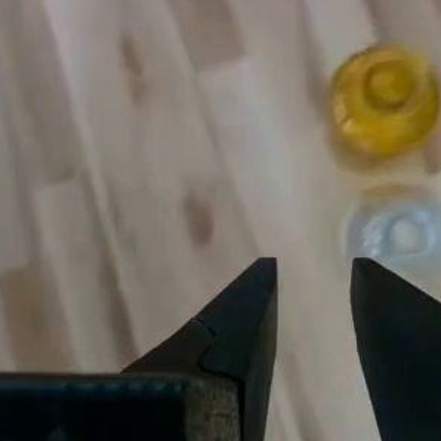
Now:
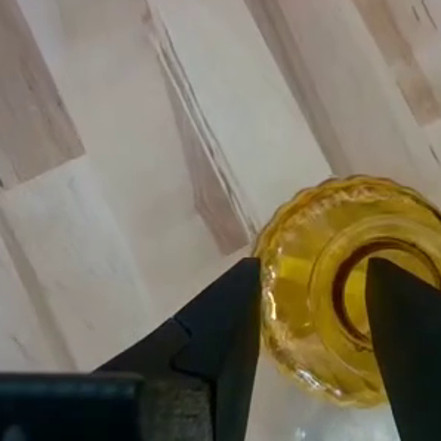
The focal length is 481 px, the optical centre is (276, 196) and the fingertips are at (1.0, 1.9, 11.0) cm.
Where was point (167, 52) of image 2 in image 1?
[303, 2]
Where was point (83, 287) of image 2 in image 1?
[239, 133]
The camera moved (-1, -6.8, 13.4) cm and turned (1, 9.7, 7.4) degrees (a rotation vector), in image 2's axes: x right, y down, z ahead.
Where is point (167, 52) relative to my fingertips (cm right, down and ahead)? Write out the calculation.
Same point in image 1: (303, 2)
Lens distortion: small
With the camera's turn undone = (303, 2) rotated by (-1, -9.7, -7.4) degrees = (197, 13)
Disparity in y = 13 - 52 = -39 px
Pixels from centre = 13 - 196 = -183 px
Depth = (focal length * move down - pixels from centre * move ahead) / disparity = (481 * (-6.8) - (-183) * 13.4) / (-39) = (-3270.8 - (-2452.2)) / (-39) = -818.6 / (-39) = 21.0 cm
Right of the camera = (x - centre x) * depth / focal length = (167 - 276) * 21.0 / 481 = -4.8 cm
Down from the camera = (y - centre y) * depth / focal length = (52 - 196) * 21.0 / 481 = -6.3 cm
From the fingertips = (right, down, depth) - fingertips = (-4.8, -6.3, 21.0) - (1.0, 1.9, 11.0) = (-5.8, -8.2, 10.0) cm
Would closing now pinch that exact spot? no
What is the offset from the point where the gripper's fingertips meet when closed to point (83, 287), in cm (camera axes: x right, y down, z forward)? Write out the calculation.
Same point in image 1: (239, 133)
Lens distortion: small
With the camera's turn undone = (239, 133) rotated by (-1, -9.7, -7.4) degrees = (148, 151)
Disparity in y = 151 - 287 = -136 px
Pixels from centre = 151 - 196 = -45 px
Depth = (focal length * move down - pixels from centre * move ahead) / disparity = (481 * (-6.8) - (-45) * 13.4) / (-136) = (-3270.8 - (-603)) / (-136) = -2667.8 / (-136) = 19.6 cm
Right of the camera = (x - centre x) * depth / focal length = (83 - 276) * 19.6 / 481 = -7.9 cm
Down from the camera = (y - centre y) * depth / focal length = (287 - 196) * 19.6 / 481 = 3.7 cm
From the fingertips = (right, down, depth) - fingertips = (-7.9, 3.7, 19.6) - (1.0, 1.9, 11.0) = (-8.9, 1.8, 8.6) cm
Would closing now pinch that exact spot? no
